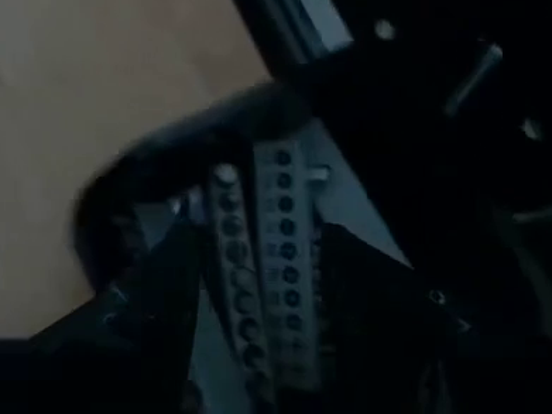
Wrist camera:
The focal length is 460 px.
quick one: in the image, would the grey perforated bar at (243, 294) go down or up to get to the peg board at (492, 47)?
up
Left or right: which way does the peg board at (492, 47) travel to reach the grey perforated bar at (243, 294) in this shot?
left
